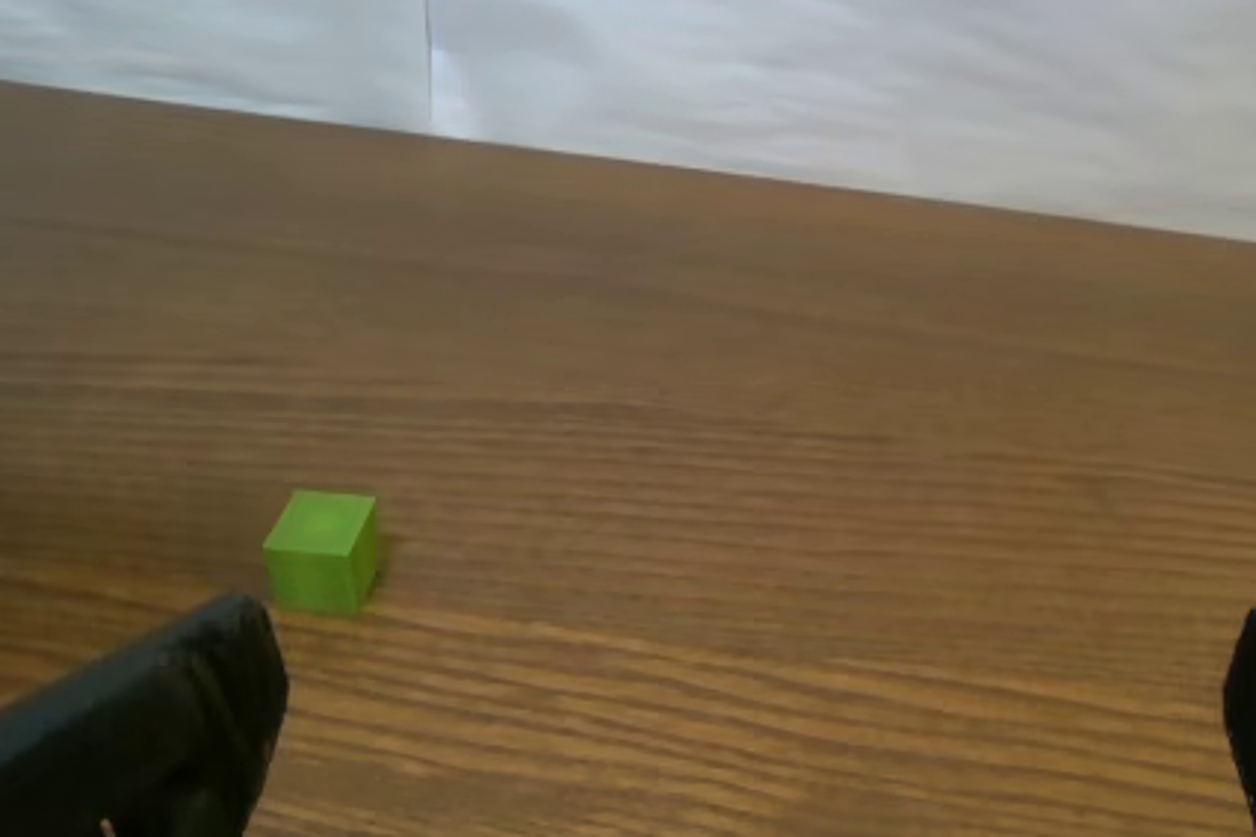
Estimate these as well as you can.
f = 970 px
Give your best guess for how wide the green cube is. In cm, please. Tell me briefly.

3.4 centimeters or so.

Depth reading at the green cube, in cm? Tell me briefly.

Somewhere near 29.8 centimeters.

